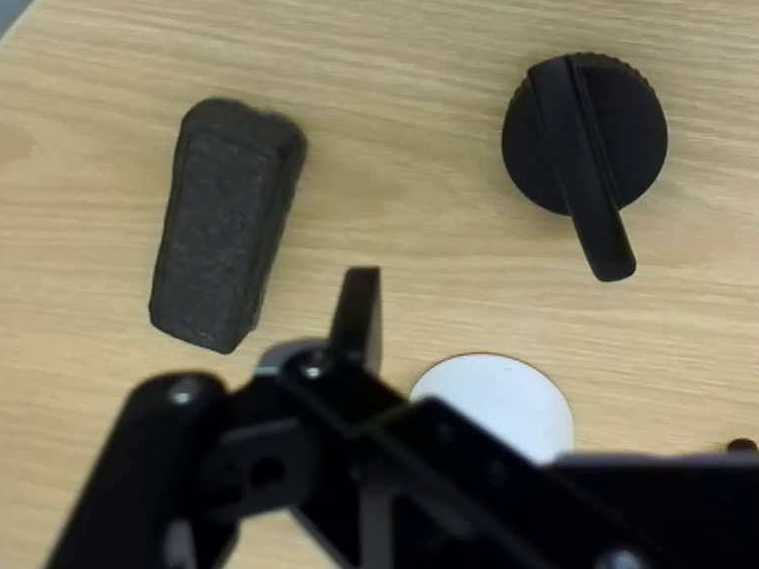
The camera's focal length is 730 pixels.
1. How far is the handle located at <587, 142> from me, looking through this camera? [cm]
27 cm.
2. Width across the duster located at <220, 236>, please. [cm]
5 cm.
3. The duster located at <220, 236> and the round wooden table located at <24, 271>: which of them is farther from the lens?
The round wooden table.
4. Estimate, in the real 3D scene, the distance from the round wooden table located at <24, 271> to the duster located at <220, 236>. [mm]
138 mm.
